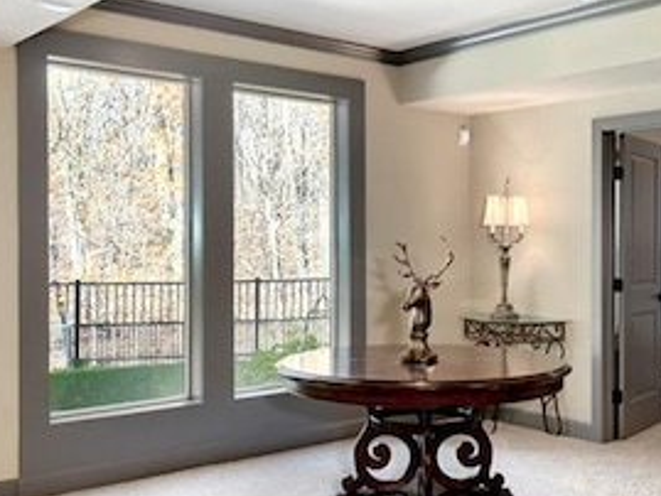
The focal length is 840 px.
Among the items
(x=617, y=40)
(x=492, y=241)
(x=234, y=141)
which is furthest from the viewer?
(x=492, y=241)

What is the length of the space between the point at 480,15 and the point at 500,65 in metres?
0.39

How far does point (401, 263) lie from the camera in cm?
566

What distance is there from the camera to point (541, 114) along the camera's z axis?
18.2 ft

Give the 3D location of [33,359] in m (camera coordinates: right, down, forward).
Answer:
(-1.44, 0.55, 4.34)

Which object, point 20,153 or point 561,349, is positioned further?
point 561,349

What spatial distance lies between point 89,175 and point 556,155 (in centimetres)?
290

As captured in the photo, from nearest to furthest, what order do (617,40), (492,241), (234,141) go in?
(617,40) < (234,141) < (492,241)

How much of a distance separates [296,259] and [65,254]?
4.61 feet

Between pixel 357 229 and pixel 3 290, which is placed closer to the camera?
pixel 3 290

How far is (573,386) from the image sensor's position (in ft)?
17.6

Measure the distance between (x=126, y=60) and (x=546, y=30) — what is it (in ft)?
7.52

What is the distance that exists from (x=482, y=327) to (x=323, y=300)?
113 cm

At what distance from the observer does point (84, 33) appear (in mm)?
4463

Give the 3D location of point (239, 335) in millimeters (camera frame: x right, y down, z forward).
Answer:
(-522, 521, 5078)

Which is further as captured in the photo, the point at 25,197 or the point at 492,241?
the point at 492,241

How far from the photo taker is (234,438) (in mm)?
4947

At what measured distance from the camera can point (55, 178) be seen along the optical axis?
4.49m

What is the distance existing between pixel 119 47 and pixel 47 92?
432 millimetres

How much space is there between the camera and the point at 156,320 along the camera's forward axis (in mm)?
4791

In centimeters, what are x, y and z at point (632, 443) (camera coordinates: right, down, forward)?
(192, 124, 510)

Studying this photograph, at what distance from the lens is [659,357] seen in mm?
5734

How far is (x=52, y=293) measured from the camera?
4480 millimetres
